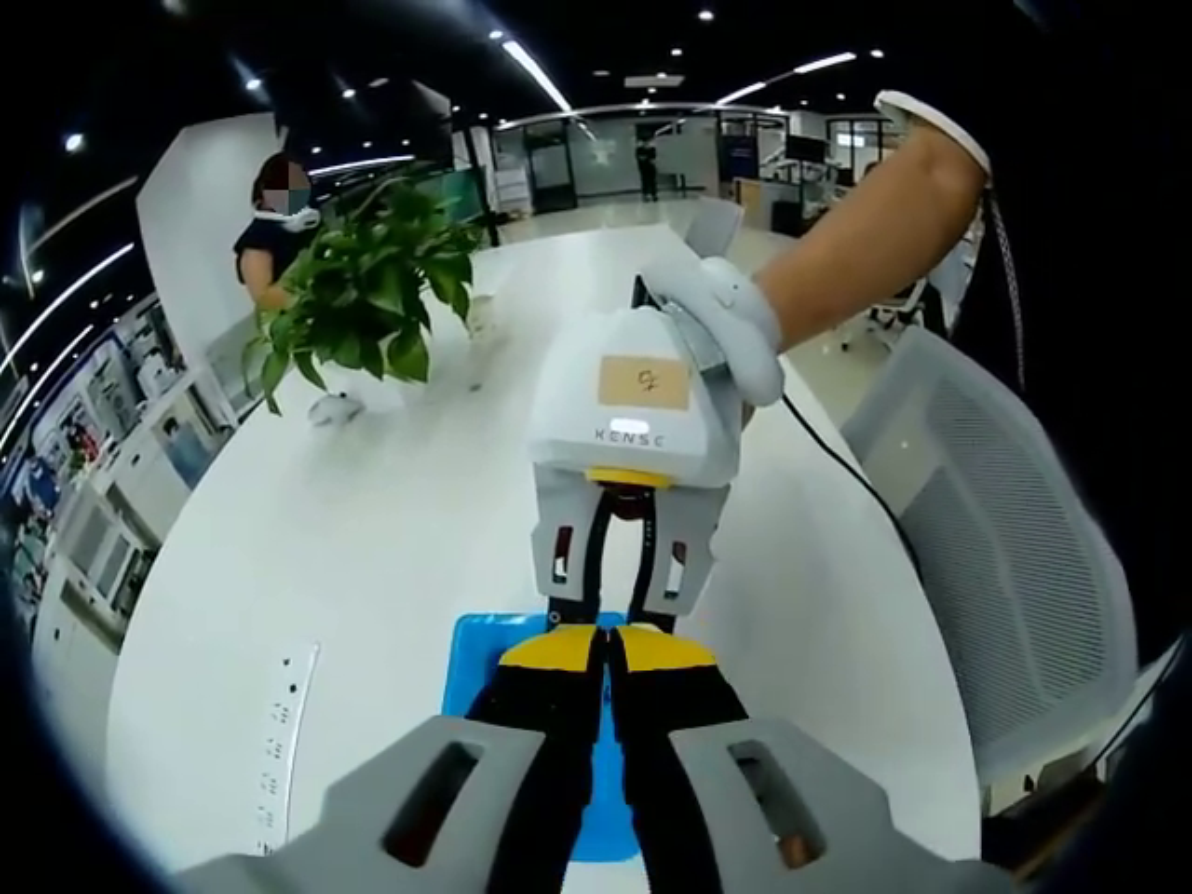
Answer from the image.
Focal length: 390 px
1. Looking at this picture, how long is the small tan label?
2.5 cm
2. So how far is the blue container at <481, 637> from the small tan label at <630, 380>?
23.4 cm
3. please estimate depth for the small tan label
10.9 cm
